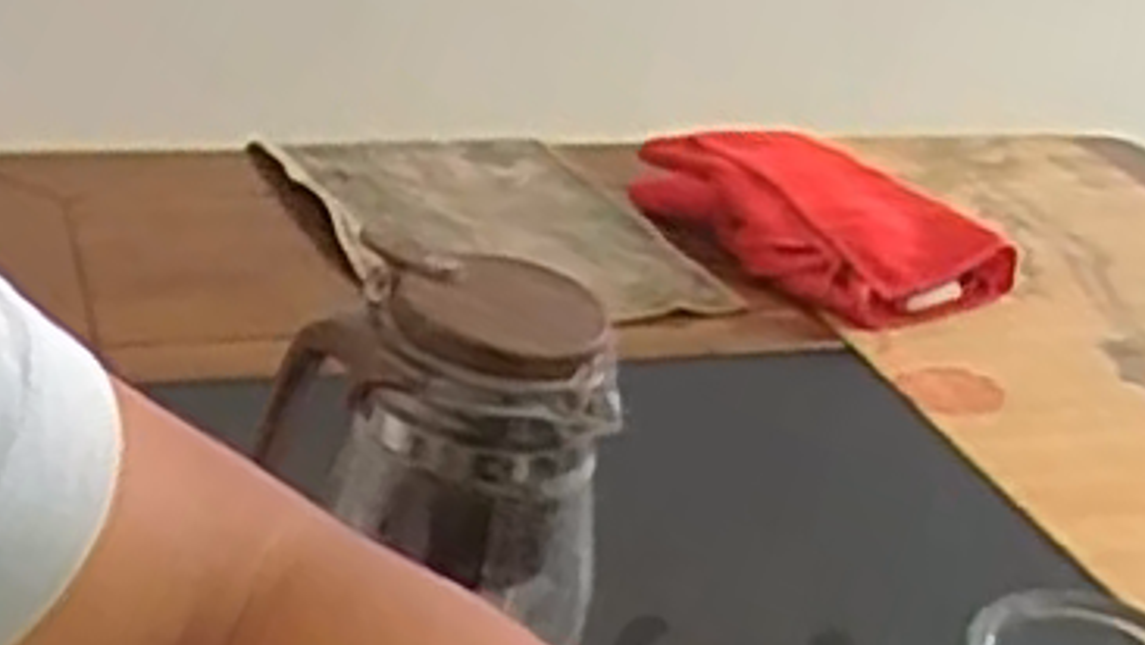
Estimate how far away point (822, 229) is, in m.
0.931
